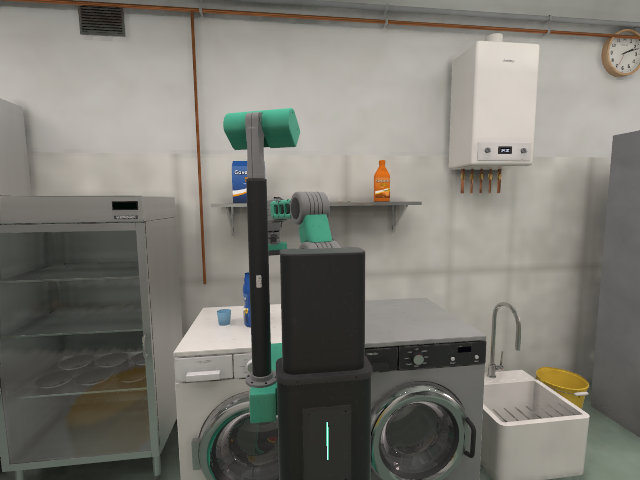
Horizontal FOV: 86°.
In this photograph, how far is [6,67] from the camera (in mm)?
1907

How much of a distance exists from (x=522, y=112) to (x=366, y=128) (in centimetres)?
91.5

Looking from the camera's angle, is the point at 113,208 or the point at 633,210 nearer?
the point at 113,208

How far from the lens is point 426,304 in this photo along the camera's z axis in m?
1.847

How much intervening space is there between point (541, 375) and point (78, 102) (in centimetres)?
338.1

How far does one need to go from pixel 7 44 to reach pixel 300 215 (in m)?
2.151

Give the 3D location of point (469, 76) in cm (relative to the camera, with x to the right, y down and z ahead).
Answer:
(88.2, -96.5, 202.6)

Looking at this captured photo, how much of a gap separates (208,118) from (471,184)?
1721 mm

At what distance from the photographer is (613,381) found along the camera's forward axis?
7.156ft

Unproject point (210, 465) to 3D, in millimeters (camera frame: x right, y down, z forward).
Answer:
(-418, 861, 1311)

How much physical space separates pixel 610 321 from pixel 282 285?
7.981 ft

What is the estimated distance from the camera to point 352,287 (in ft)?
2.595

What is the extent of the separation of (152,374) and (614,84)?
3.434 metres

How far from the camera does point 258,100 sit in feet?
6.899

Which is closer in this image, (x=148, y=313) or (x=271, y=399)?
(x=271, y=399)

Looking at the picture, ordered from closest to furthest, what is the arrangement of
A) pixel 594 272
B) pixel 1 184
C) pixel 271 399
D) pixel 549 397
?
pixel 271 399 → pixel 1 184 → pixel 549 397 → pixel 594 272

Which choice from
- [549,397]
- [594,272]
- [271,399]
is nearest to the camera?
[271,399]

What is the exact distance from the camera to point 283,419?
0.796 meters

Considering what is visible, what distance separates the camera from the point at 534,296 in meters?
2.499

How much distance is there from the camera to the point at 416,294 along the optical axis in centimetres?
237.5

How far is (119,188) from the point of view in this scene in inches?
80.61

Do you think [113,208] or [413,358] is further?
[113,208]

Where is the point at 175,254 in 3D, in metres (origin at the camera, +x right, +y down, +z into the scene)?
(-0.862, 0.086, 2.047)
